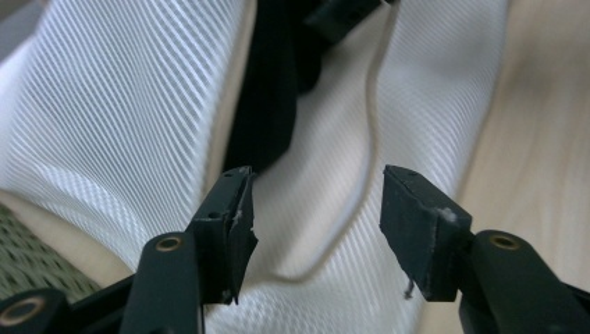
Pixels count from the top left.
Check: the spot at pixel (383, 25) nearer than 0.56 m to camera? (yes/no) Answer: Yes.
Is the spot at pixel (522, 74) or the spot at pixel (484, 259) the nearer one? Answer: The spot at pixel (484, 259), by the look of it.
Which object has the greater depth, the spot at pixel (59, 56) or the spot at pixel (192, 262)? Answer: The spot at pixel (59, 56) is further away.
